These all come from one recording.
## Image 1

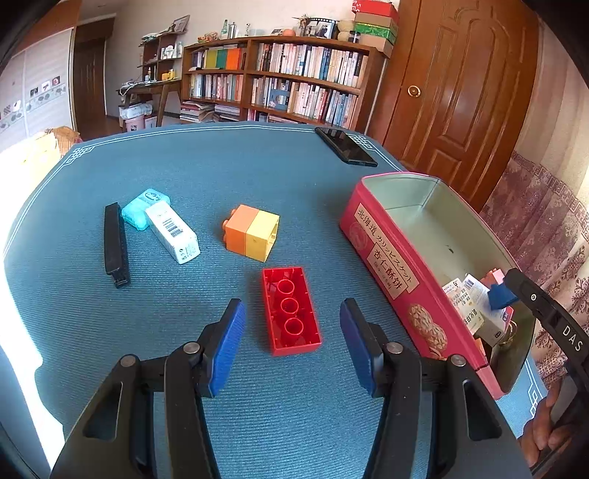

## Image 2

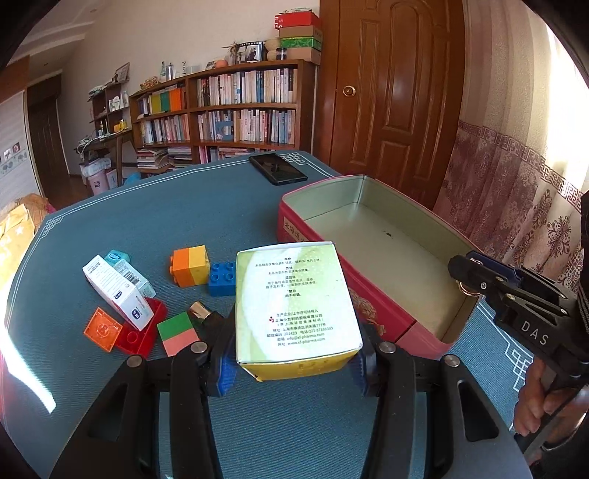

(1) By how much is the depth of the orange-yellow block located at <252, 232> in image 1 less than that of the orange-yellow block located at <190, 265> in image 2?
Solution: 4.2 cm
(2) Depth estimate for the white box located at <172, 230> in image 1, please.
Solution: about 17.5 cm
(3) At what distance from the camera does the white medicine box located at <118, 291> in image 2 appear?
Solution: about 14.3 cm
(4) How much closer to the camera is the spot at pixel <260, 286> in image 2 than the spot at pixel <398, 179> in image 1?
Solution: 15.8 cm
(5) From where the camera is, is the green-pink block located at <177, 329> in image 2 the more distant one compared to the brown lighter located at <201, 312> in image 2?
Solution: no
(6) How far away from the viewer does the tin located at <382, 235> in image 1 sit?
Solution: about 17.9 cm
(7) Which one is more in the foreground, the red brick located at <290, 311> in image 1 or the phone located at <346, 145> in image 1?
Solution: the red brick
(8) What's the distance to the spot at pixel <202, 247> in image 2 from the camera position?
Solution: about 24.2 cm
